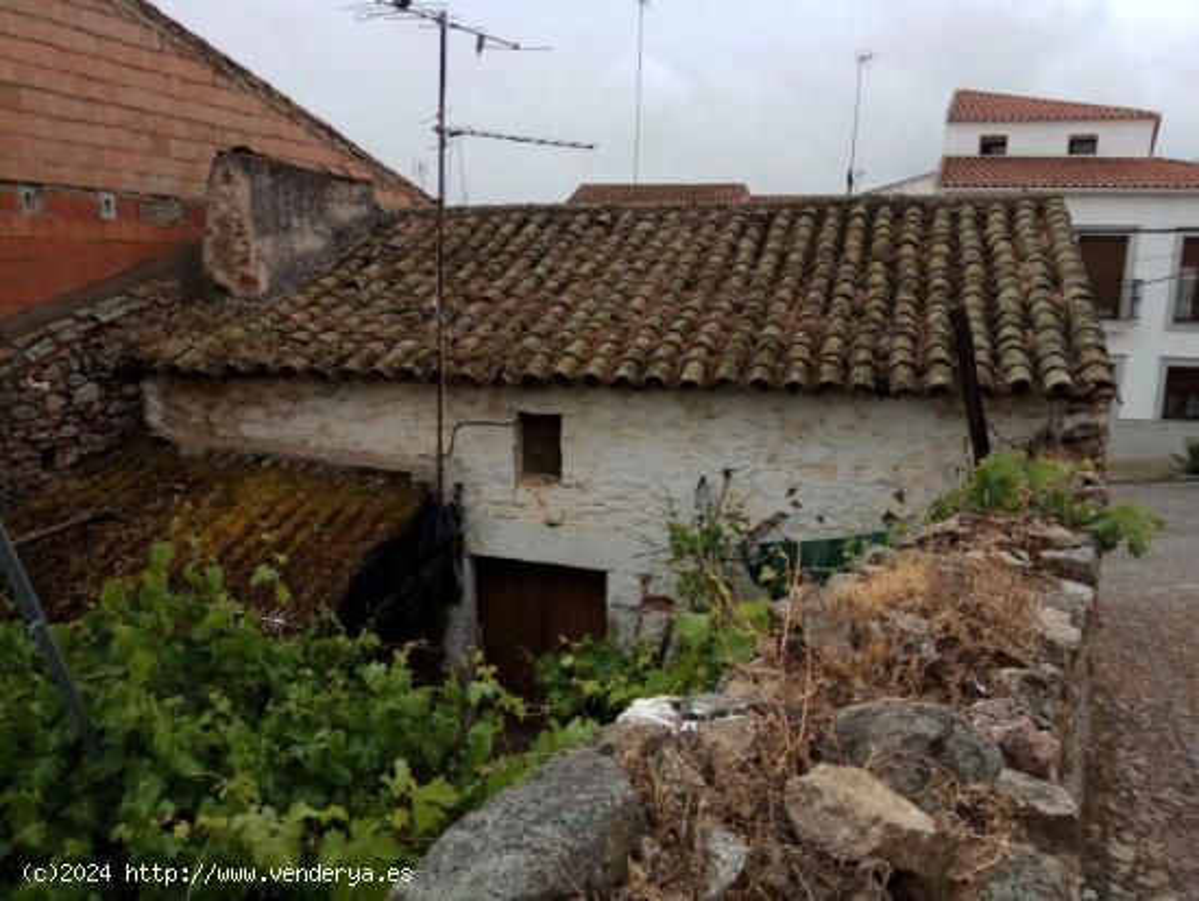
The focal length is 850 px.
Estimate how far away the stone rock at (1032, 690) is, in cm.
232.2
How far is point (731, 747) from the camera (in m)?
1.941
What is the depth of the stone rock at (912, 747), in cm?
189.3
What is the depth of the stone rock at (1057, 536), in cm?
362.2
